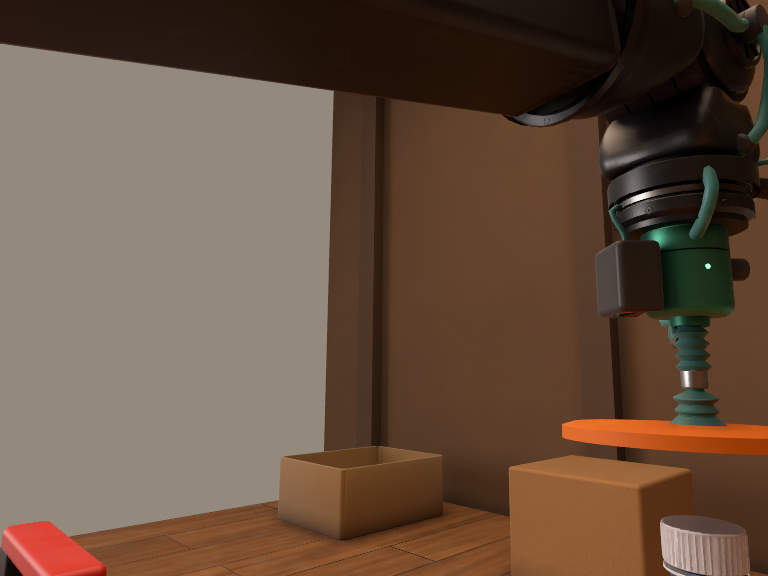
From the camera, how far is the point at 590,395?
116.8cm

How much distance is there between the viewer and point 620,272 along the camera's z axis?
0.868 ft

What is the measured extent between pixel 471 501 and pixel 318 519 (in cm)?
45.4

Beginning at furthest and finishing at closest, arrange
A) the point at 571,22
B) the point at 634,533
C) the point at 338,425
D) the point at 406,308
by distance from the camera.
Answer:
1. the point at 338,425
2. the point at 406,308
3. the point at 634,533
4. the point at 571,22

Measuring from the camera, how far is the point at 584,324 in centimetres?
119.7

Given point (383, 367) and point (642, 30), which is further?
point (383, 367)

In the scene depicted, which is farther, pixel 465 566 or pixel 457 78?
pixel 465 566

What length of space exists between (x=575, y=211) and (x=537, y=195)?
14.7cm

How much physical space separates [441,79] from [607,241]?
3.597 feet

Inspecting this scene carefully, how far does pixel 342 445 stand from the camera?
1.797 meters

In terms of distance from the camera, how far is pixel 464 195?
5.063ft

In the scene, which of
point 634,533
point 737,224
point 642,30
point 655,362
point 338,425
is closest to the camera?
point 642,30

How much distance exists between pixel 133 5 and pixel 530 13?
0.125 metres

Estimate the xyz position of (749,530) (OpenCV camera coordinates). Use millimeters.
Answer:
(655, 434, 969)

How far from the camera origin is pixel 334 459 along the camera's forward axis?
1.379 m

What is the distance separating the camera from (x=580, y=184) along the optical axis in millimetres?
1244

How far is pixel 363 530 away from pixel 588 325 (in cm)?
65.1

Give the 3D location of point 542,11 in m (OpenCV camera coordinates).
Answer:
(0.055, -0.096, 0.188)

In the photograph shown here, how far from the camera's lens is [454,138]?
1597mm

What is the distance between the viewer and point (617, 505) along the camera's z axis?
78.3cm

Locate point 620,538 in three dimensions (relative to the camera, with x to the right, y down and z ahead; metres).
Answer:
(0.339, 0.359, 0.775)

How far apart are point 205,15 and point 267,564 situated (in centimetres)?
99.5

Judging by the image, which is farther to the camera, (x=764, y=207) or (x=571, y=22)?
(x=764, y=207)
